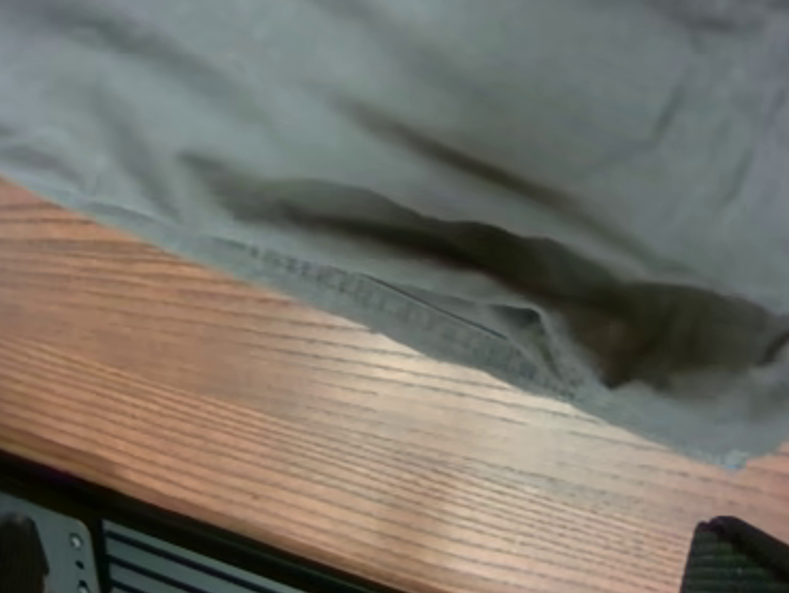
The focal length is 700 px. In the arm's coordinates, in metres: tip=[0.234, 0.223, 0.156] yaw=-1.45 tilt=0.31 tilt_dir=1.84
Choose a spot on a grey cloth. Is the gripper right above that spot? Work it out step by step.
Grey cloth: pixel (599, 144)
Spot straight below the gripper: (515, 190)
Error right in the image ≈ 0.025 m
Error up in the image ≈ 0.018 m
Image right, in the arm's axes = (cos(yaw), sin(yaw)) = (cos(-1.45), sin(-1.45)) = (0.121, -0.993)
Image up, in the arm's axes = (-sin(yaw), cos(yaw)) = (0.993, 0.121)
Move = error right × image right + error up × image up = 0.025 × (0.121, -0.993) + 0.018 × (0.993, 0.121) = (0.021, -0.023) m
New position = tip + move = (0.234, 0.223) + (0.021, -0.023) = (0.255, 0.200) m
Distance to move = √(0.021² + (-0.023)²) = 0.031 m
Lined up (within 0.02 m)? 0.031 ≥ 0.02, so no
